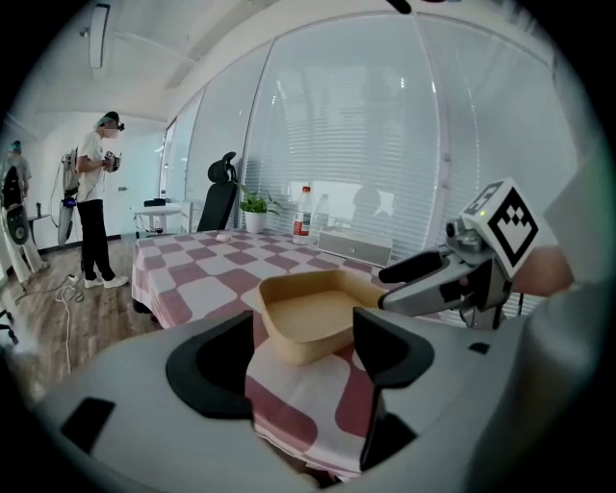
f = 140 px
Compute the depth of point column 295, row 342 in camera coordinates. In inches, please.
3.9
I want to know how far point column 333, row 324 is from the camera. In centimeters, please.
17.5
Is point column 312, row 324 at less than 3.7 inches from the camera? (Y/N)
N
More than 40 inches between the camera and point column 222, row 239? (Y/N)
N
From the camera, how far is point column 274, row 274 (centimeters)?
29.8
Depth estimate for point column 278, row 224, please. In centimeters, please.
81.7
